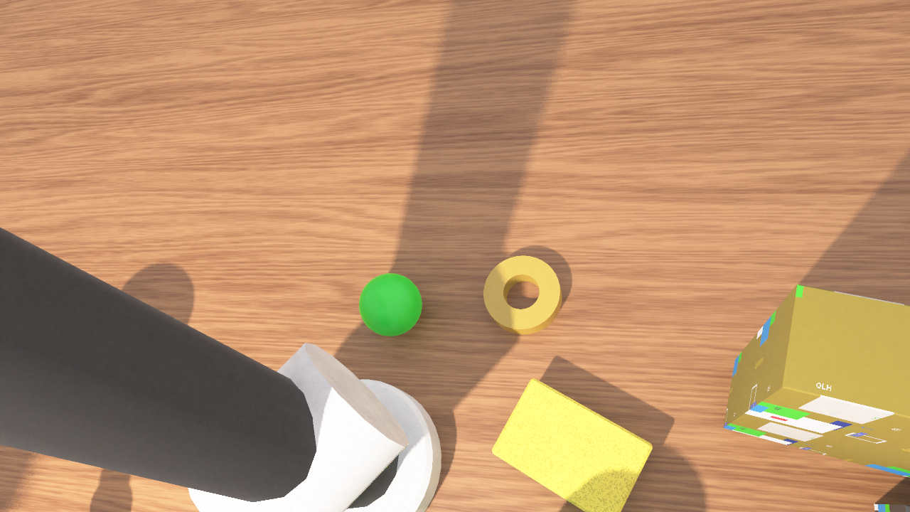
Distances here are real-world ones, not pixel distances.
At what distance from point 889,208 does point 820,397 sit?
0.299 metres

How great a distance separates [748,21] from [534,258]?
0.321 metres

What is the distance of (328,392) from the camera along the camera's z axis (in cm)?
38.8

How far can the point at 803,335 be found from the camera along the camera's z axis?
0.315 m

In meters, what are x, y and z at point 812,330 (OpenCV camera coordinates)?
(0.180, 0.037, 0.314)

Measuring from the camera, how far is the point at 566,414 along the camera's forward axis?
0.487 metres

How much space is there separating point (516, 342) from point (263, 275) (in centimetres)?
27.3

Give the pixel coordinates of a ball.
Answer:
(390,304)

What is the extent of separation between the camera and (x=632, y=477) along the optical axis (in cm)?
46.0

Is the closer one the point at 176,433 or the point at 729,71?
the point at 176,433

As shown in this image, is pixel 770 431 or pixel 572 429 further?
pixel 572 429

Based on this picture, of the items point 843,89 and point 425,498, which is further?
point 843,89

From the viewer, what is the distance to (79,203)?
741mm

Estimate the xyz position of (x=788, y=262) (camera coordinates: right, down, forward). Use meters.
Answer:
(0.279, 0.006, 0.521)

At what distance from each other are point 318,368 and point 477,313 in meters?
0.203

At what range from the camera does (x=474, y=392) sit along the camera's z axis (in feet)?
1.794

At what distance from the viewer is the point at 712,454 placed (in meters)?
0.485

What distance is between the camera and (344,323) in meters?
0.601
